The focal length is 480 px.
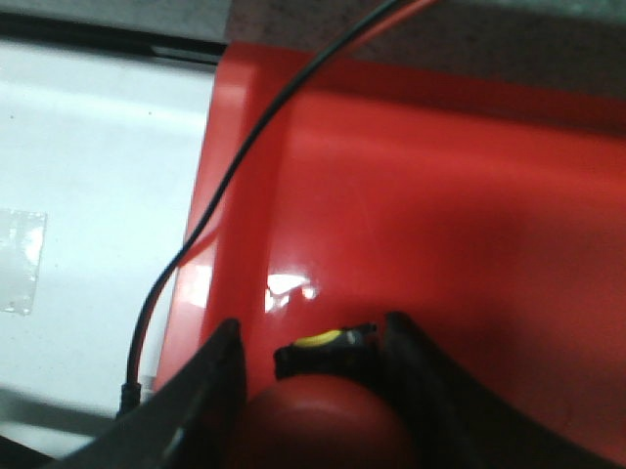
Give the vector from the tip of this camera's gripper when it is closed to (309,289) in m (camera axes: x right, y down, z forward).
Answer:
(-0.003, -0.006, 0.068)

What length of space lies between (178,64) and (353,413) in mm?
160

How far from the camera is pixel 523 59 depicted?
0.123 metres

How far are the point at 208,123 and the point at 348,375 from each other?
10.1cm

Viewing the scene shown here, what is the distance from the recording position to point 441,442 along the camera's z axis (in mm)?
74

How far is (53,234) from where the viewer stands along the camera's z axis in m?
0.193

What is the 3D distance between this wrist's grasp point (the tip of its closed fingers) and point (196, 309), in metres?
0.057

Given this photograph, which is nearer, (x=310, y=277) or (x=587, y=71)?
(x=587, y=71)

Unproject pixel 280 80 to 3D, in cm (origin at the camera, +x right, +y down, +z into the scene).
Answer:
(-1.0, -5.0, 16.8)

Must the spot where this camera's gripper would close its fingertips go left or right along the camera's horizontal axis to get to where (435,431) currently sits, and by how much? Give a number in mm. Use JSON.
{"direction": "right", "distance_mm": 17}

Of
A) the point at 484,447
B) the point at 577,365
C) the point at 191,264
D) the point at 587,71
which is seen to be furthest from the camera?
the point at 577,365

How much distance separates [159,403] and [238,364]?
0.025 meters

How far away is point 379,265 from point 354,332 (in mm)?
80

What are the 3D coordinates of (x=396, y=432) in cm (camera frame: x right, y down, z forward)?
(1.6, 3.8, 8.8)

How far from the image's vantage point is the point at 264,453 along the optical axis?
3.35 inches

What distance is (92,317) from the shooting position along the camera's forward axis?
190 mm

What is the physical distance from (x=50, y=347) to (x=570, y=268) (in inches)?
7.93

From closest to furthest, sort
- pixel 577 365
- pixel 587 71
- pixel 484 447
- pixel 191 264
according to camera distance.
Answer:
pixel 484 447, pixel 587 71, pixel 191 264, pixel 577 365

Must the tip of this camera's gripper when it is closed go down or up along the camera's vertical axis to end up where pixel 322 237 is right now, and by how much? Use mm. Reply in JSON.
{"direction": "up", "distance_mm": 26}

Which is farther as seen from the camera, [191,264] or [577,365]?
[577,365]

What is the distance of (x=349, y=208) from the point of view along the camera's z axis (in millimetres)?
187

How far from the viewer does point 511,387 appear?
0.180 m

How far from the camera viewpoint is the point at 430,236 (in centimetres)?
18.6

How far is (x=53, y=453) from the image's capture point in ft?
0.605

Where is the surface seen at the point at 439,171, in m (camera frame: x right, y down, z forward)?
(0.050, -0.020, 0.188)

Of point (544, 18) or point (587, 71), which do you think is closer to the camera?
point (544, 18)

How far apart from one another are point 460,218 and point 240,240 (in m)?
0.084
